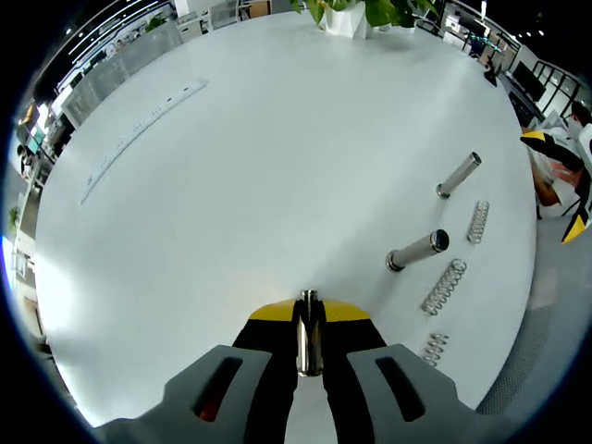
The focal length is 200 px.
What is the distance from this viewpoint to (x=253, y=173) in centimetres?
16.4

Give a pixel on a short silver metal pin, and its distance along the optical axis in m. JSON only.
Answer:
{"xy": [307, 334], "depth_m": 0.104}

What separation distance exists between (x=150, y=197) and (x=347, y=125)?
221 mm

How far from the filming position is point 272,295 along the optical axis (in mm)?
125

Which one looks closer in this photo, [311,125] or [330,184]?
[330,184]

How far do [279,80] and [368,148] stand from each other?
0.558 ft

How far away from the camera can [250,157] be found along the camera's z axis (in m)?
0.171

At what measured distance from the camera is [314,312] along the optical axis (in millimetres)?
111

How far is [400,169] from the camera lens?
0.166m

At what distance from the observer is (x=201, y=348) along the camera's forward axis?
0.106m

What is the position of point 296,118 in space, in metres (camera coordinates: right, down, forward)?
(-0.008, -0.104, 0.192)

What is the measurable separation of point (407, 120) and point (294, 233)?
0.196 m

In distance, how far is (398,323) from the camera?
115mm

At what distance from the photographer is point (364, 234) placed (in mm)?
142

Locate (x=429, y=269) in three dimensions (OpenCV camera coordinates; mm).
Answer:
(101, 43, 129)

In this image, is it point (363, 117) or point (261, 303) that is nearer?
point (261, 303)

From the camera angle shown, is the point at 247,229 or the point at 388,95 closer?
the point at 247,229

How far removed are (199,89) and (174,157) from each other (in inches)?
6.11
